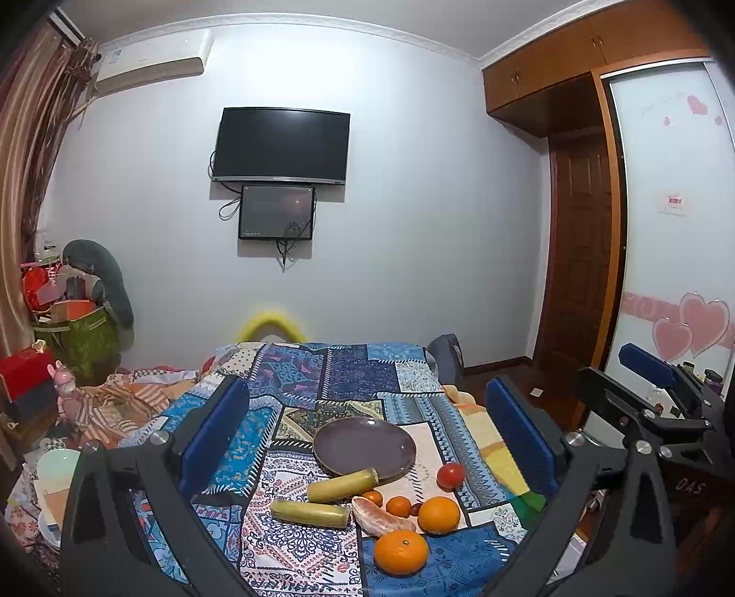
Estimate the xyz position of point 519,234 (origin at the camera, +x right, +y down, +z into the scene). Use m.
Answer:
(1.194, -0.498, 1.983)

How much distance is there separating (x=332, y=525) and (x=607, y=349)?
4.680 feet

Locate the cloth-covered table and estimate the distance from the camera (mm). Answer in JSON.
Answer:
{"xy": [349, 368], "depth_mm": 832}

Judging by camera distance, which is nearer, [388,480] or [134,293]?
[388,480]

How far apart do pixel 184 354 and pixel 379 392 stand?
1.31 meters

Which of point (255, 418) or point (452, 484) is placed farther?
point (255, 418)

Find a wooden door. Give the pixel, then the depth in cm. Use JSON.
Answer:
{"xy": [581, 256], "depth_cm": 168.8}

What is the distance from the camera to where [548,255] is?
6.618 ft

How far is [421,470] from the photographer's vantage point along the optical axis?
17.77 inches

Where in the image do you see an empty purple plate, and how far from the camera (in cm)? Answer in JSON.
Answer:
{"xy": [365, 445], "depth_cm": 51.2}

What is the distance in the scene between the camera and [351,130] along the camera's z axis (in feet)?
4.82

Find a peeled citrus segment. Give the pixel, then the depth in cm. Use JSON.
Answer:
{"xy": [380, 519], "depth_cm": 30.6}

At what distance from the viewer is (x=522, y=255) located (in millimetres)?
2033

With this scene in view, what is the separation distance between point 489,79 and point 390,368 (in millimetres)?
2211

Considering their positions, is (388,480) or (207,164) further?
(207,164)

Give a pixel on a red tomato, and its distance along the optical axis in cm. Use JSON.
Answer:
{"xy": [450, 475], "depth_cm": 40.0}

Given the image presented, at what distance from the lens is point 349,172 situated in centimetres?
151.9

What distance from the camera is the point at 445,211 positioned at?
5.724 feet

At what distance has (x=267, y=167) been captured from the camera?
51.67 inches

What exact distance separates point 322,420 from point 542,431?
23.30 inches

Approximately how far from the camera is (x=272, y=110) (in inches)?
49.28

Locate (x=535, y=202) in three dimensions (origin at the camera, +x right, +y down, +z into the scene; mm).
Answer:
(1397, -797, 1989)
